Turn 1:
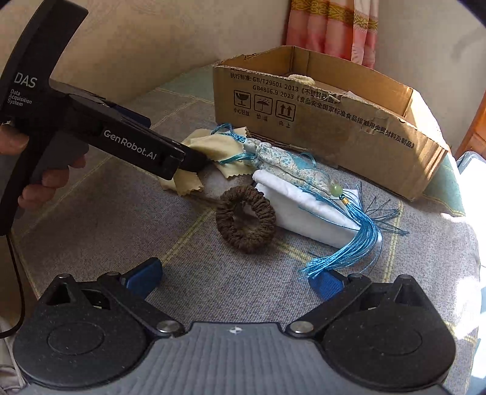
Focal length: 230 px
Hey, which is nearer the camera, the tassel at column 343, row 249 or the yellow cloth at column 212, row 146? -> Between the tassel at column 343, row 249 and the yellow cloth at column 212, row 146, the one that comes first in depth is the tassel.
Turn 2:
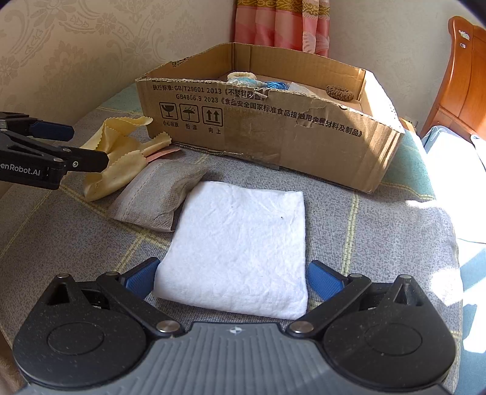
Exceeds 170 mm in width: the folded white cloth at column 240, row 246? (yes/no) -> No
